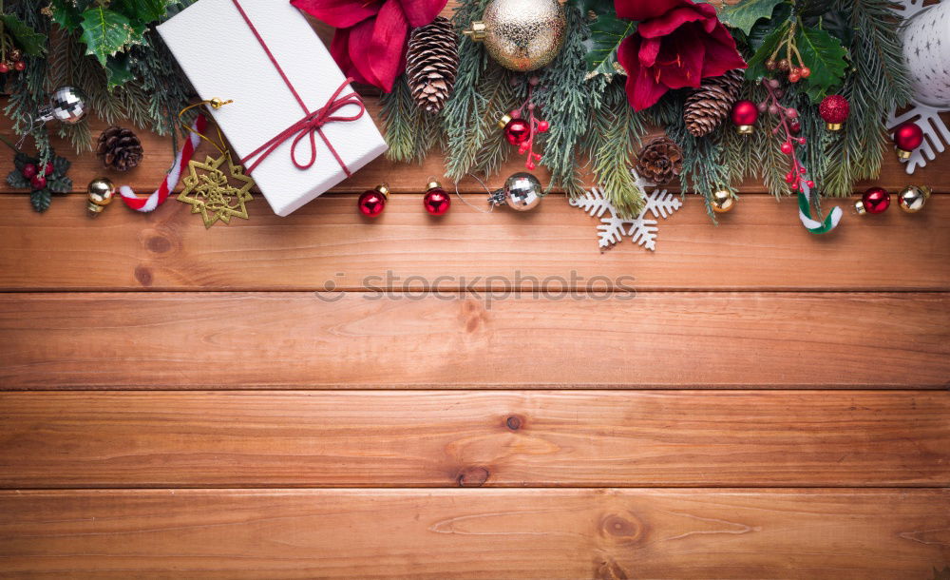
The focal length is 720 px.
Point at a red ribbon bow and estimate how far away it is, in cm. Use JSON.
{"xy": [310, 130], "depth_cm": 51.0}
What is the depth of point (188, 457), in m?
0.554
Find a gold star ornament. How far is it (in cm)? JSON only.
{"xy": [217, 190], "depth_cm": 54.7}
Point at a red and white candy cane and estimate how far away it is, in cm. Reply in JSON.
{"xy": [171, 174], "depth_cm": 54.3}
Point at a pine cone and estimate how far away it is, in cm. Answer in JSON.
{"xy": [432, 64], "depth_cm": 50.4}
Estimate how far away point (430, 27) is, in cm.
50.6
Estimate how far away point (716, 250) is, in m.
0.557
